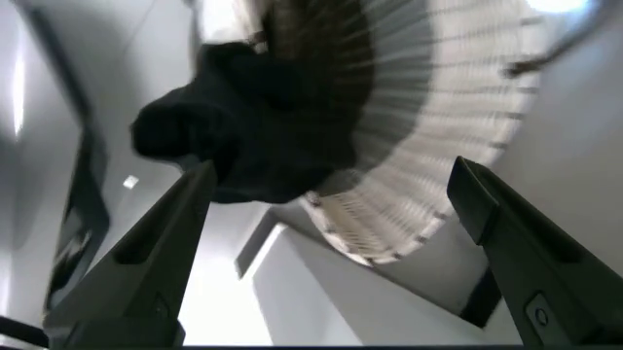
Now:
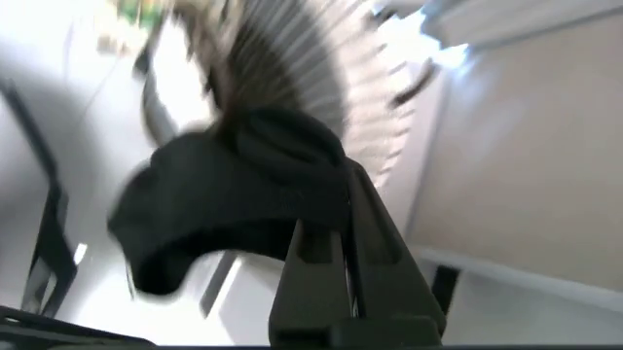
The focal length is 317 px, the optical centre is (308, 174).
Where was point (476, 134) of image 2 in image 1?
[581, 113]
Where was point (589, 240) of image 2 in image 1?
out of view
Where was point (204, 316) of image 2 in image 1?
[240, 276]
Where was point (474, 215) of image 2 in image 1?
[556, 212]
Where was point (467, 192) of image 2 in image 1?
[553, 182]
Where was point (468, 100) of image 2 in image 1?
[580, 68]
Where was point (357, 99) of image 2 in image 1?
[451, 60]
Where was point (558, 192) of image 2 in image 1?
out of view
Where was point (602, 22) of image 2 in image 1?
out of view
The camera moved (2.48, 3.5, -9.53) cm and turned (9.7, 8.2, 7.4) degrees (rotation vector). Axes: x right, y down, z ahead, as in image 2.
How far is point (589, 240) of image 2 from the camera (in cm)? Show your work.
Match in image 1: out of view, so can't triangulate
Estimated depth ≈ 70.2 cm
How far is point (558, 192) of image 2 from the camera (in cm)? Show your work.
Match in image 1: out of view, so can't triangulate
Estimated depth ≈ 78.6 cm
